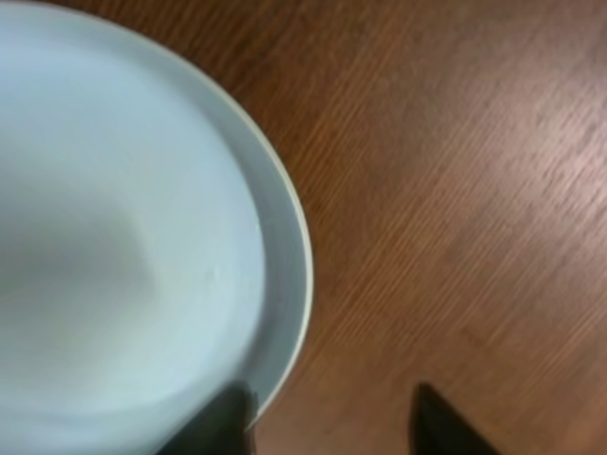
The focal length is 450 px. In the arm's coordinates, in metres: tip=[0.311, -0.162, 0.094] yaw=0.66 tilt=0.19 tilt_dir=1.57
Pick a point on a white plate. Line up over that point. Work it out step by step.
White plate: pixel (102, 262)
Spot straight below the gripper: (302, 264)
Error right in the picture ~ -0.081 m
Error up in the picture ~ 0.001 m
Picture right, in the arm's axes = (cos(yaw), sin(yaw)) = (cos(0.66), sin(0.66)) = (0.790, 0.613)
Picture up, in the arm's axes = (-sin(yaw), cos(yaw)) = (-0.613, 0.790)
Move = error right * picture right + error up * picture up = -0.081 * (0.790, 0.613) + 0.001 * (-0.613, 0.790) = (-0.065, -0.049) m
Goal = tip + move = (0.311, -0.162) + (-0.065, -0.049) = (0.246, -0.211) m
Length of the move = sqrt((-0.065)**2 + (-0.049)**2) = 0.081 m
Lined up already (within 0.02 m)? 0.081 >= 0.02, so no
